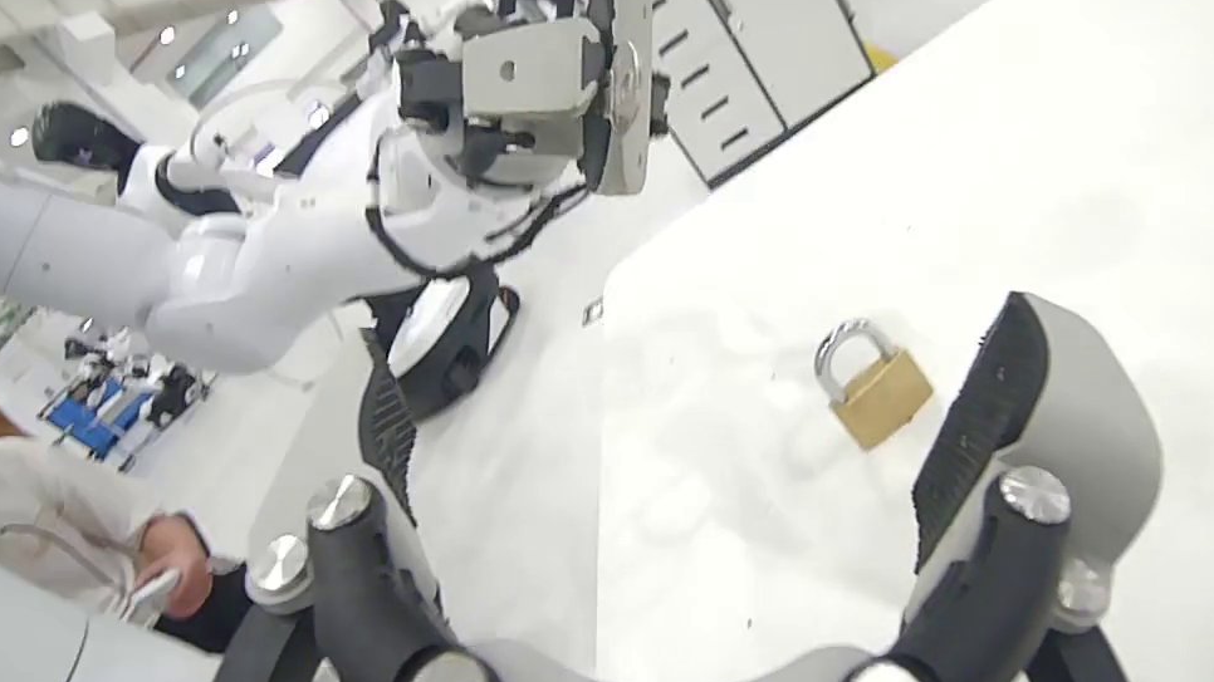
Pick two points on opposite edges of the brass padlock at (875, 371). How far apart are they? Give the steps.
Physical span ≈ 4.1 cm
Opposite edges: (831, 407), (902, 351)
Span in the image = √((902 - 831)² + (407 - 351)²) = 90 px
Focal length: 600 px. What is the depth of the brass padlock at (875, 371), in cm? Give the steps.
Distance = focal length × physical span / span in the image = 600 × 4.1 / 90 = 27.3 cm
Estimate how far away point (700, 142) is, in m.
2.193
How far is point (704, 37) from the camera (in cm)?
203.0
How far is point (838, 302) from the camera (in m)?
0.367
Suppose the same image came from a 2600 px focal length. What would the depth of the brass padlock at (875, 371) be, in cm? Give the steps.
Distance = focal length × physical span / span in the image = 2600 × 4.1 / 90 = 118.4 cm
